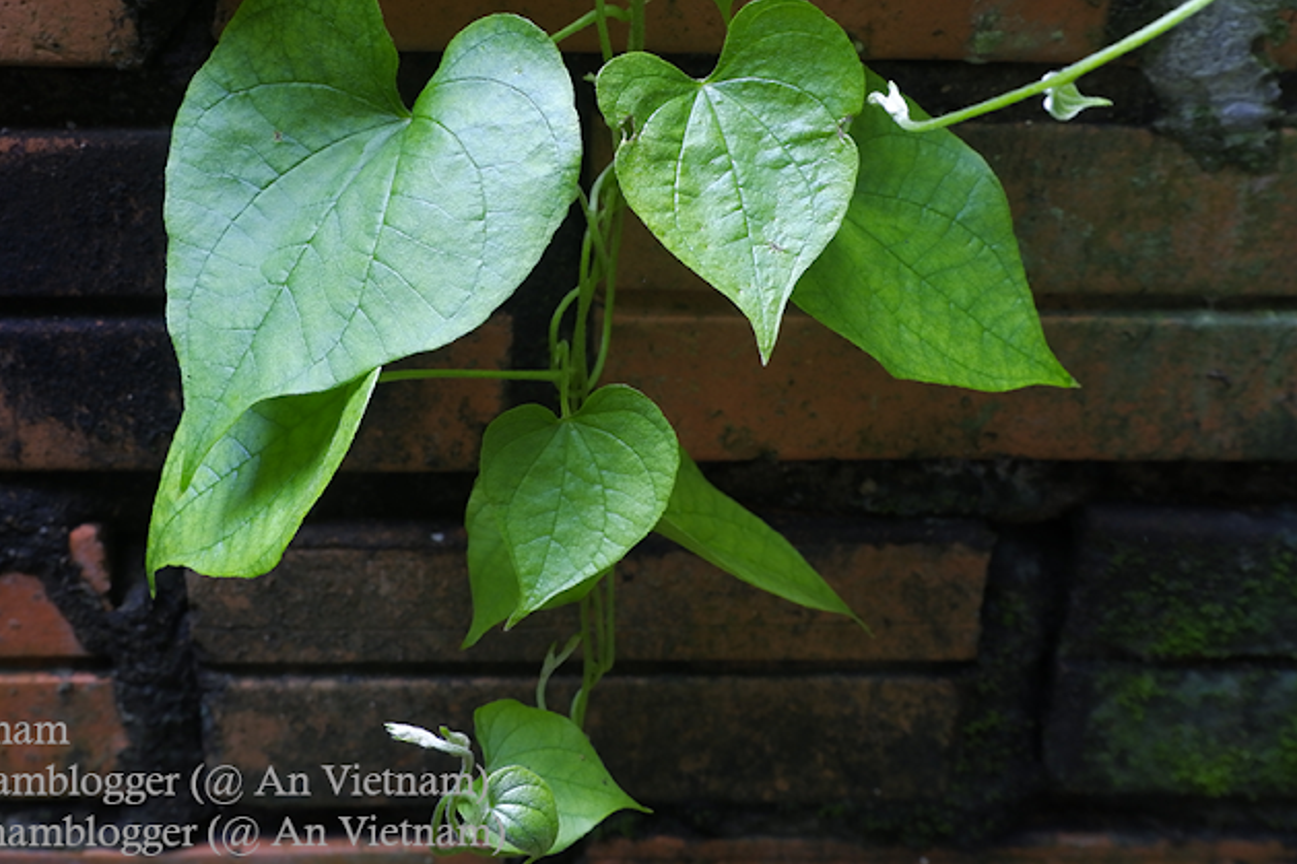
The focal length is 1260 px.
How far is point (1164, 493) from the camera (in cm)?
32.4
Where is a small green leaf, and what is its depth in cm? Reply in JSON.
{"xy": [741, 153], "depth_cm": 19.9}
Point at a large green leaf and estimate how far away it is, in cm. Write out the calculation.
Pixel: (347, 196)
Opposite edges: (161, 485), (520, 19)
Span in the image = √((520 − 161)² + (485 − 19)²) = 588 px
Physical span ≈ 9.7 cm
Depth = focal length × physical span ÷ span in the image = 1260 × 9.7 ÷ 588 = 20.8 cm
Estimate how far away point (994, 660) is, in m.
0.334
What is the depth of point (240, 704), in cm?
33.0
